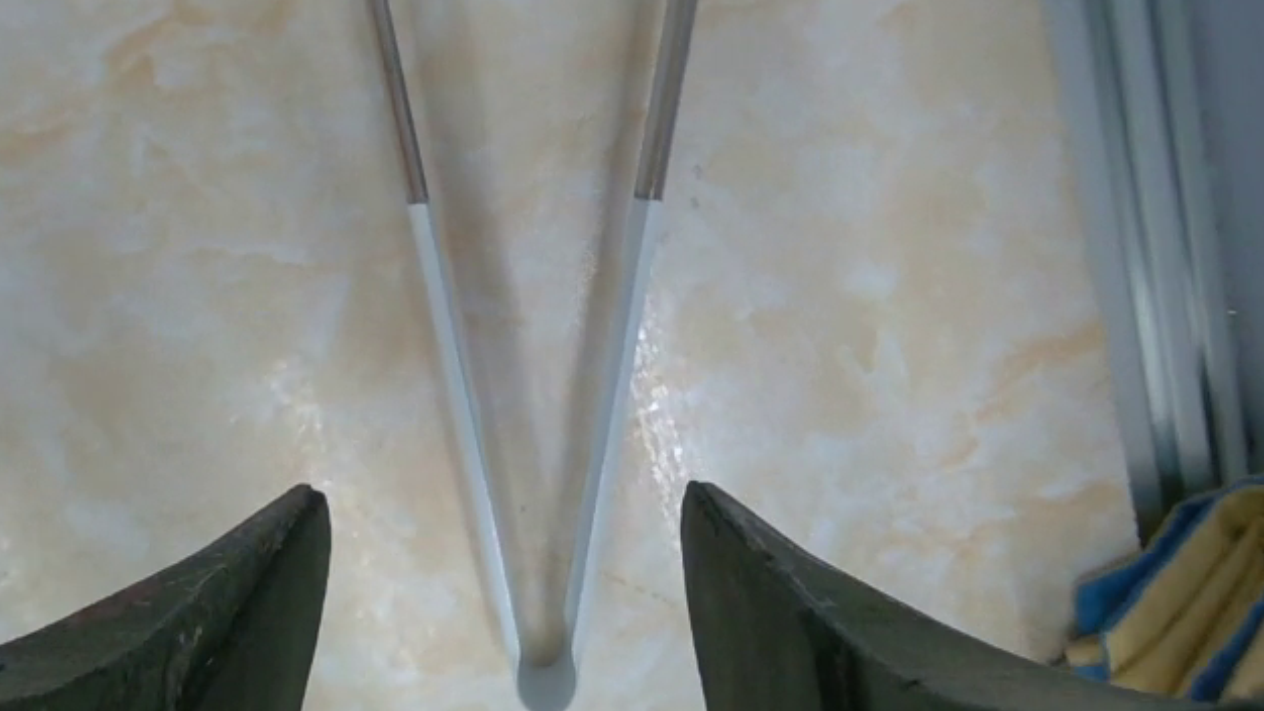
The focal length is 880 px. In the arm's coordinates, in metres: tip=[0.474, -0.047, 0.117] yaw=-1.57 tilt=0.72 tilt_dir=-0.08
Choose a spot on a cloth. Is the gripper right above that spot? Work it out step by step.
Cloth: at (1222, 617)
Where the gripper would land: (485, 399)
Offset right in the picture ≈ 0.217 m
Offset up in the picture ≈ -0.062 m
Picture right, in the arm's axes = (cos(yaw), sin(yaw)) = (cos(-1.57), sin(-1.57)) = (0.001, -1.000)
Picture up, in the arm's axes = (-sin(yaw), cos(yaw)) = (1.000, 0.001)
Move = offset right · picture right + offset up · picture up = 0.217 · (0.001, -1.000) + (-0.062) · (1.000, 0.001) = (-0.062, -0.217) m
Target = tip + move = (0.474, -0.047) + (-0.062, -0.217) = (0.412, -0.264) m
Distance to move = √((-0.062)² + (-0.217)²) = 0.226 m
Lined up (within 0.02 m)? 0.226 ≥ 0.02, so no
